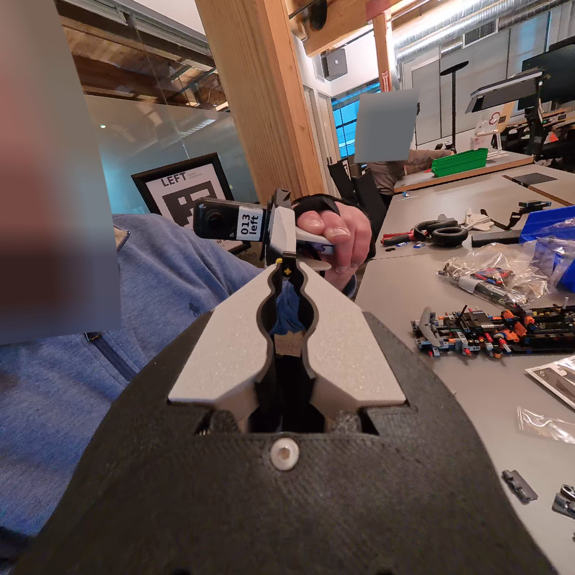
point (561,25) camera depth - 4405 millimetres
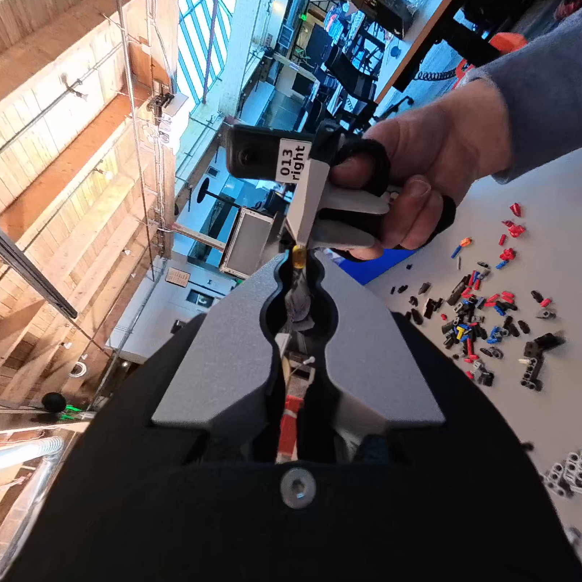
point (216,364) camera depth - 78 millimetres
